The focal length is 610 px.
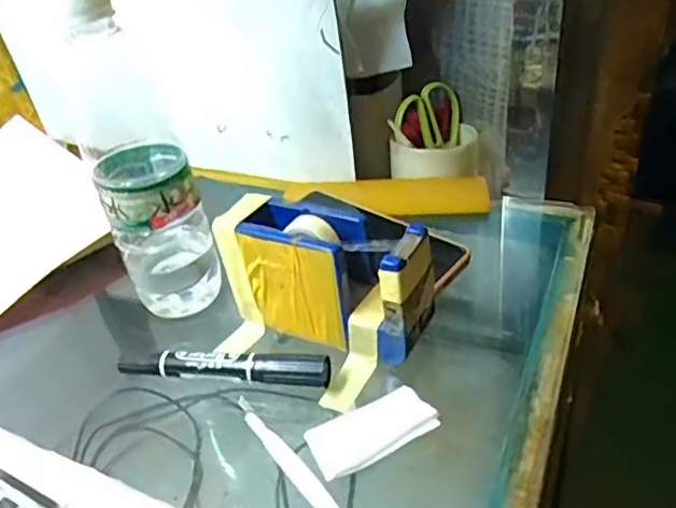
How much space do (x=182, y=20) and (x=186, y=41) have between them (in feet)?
0.065

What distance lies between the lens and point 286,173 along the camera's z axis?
0.619 metres

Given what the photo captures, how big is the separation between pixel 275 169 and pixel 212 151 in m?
0.076

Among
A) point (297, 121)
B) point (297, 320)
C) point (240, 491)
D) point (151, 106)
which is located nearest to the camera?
point (297, 320)

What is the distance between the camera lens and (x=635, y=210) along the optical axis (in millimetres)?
1214

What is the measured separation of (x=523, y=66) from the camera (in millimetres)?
489

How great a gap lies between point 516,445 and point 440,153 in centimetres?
30.3

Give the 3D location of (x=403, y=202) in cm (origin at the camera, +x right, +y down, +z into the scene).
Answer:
(6.2, -4.9, 57.8)

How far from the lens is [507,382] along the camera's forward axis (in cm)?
58.9

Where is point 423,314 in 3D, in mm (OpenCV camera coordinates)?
(53, 38, 380)

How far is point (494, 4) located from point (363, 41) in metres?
0.119

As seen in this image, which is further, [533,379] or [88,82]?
[88,82]

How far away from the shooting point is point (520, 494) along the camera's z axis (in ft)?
1.012

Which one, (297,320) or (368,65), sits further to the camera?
(368,65)

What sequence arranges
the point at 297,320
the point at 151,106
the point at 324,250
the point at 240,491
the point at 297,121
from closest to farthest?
the point at 324,250 < the point at 297,320 < the point at 240,491 < the point at 297,121 < the point at 151,106

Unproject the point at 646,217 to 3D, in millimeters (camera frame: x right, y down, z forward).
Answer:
(633, -74, 1248)

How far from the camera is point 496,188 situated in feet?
1.834

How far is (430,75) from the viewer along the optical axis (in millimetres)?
596

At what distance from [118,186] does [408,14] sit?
1.055ft

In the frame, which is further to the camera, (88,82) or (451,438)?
(88,82)

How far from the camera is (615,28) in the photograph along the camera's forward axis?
30.96 inches

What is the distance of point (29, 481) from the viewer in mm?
338

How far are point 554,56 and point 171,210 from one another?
1.024 ft
